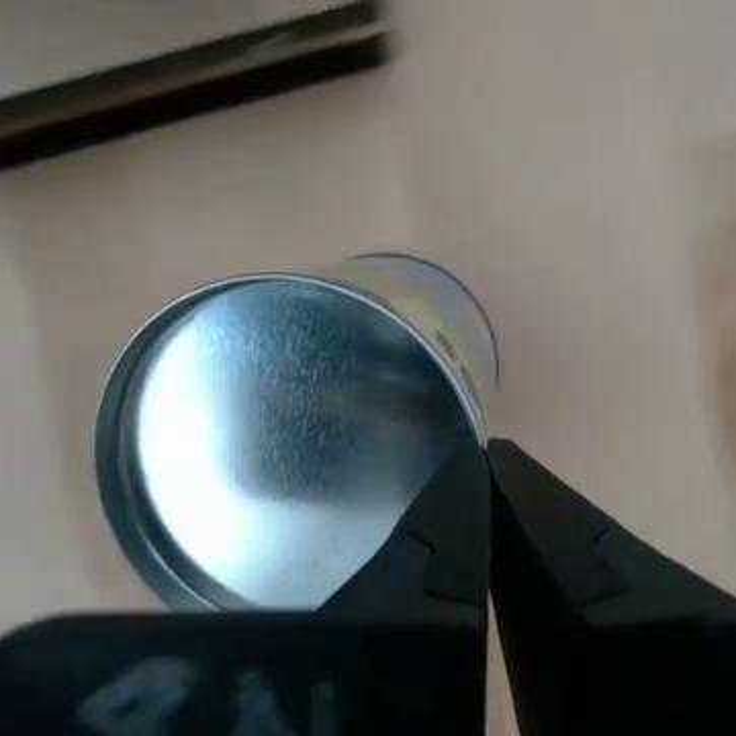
Next target the can seen at (303, 381): what gripper-frame move gets the fingertips there in centimeters?
left 3.1, up 1.4 and forward 0.8

